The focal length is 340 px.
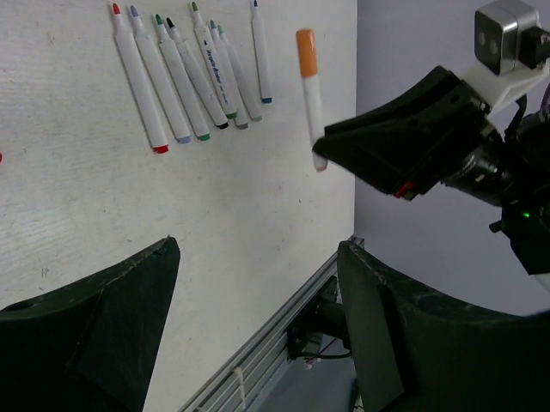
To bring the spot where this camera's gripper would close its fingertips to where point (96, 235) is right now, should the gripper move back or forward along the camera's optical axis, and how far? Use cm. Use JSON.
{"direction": "forward", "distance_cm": 10.3}

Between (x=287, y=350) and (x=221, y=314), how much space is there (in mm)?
226

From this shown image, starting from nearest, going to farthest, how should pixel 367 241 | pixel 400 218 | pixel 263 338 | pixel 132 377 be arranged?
1. pixel 132 377
2. pixel 263 338
3. pixel 400 218
4. pixel 367 241

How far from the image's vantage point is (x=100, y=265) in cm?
25.8

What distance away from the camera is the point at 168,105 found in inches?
11.27

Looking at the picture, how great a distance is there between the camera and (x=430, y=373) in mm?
63

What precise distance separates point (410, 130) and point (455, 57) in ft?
1.673

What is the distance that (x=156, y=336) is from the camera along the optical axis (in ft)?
0.407

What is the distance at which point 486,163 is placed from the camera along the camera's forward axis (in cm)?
28.6

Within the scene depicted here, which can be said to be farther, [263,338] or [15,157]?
[263,338]

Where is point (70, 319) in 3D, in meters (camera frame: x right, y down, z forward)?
(-0.042, 0.024, 0.071)

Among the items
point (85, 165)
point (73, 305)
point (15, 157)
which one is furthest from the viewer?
point (85, 165)

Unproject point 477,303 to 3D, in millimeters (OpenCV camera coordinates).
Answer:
(479, 216, 766)

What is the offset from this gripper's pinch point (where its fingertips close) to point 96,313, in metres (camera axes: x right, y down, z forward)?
(-0.037, 0.009, -0.068)

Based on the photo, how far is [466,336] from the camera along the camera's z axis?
0.166 ft

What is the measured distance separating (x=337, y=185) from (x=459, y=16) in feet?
1.260

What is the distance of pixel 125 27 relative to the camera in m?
0.244

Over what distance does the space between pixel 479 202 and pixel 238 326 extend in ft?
1.895

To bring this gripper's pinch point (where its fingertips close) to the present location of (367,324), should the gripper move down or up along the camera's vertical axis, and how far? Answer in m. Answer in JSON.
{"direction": "down", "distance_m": 0.018}

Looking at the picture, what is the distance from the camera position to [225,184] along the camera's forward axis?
0.376 meters

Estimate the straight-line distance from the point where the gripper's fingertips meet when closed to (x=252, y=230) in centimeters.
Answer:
28.4

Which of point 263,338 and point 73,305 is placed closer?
point 73,305

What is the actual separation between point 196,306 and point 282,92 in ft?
0.969

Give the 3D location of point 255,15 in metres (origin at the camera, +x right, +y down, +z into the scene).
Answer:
(-0.015, -0.221, 0.380)

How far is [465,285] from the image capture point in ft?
2.521

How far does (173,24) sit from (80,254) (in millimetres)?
201

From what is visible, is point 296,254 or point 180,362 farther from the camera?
point 296,254
